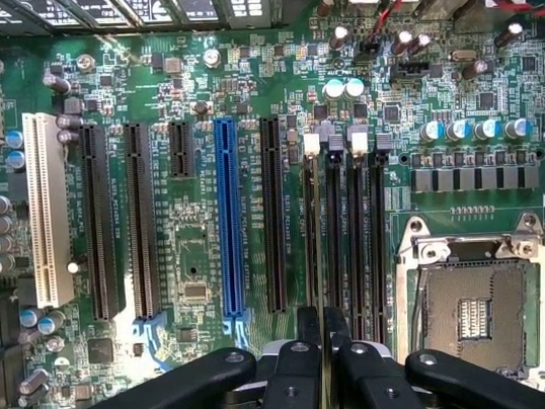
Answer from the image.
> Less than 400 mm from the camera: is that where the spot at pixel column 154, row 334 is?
Yes.
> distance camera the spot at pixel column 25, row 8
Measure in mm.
It's 166 mm away.
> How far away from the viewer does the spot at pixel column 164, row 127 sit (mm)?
It's about 191 mm away.
